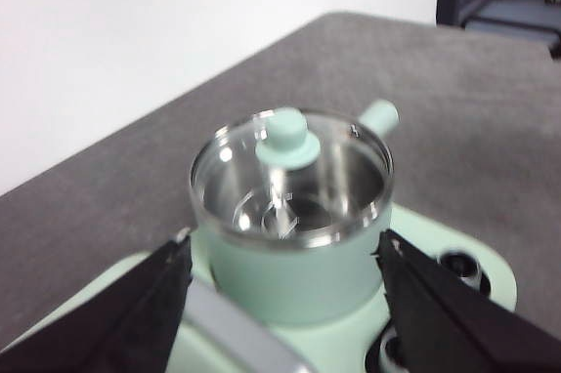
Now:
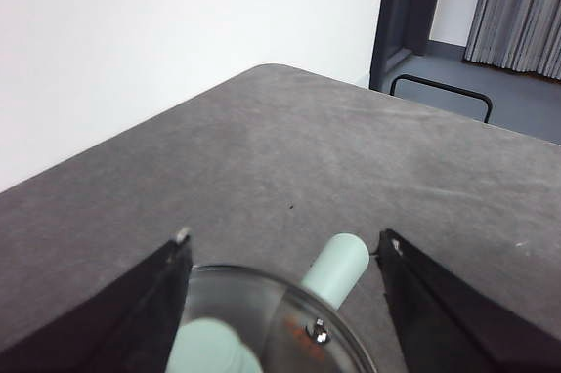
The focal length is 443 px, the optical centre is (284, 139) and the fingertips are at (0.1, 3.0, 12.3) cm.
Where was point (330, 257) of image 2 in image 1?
[373, 109]
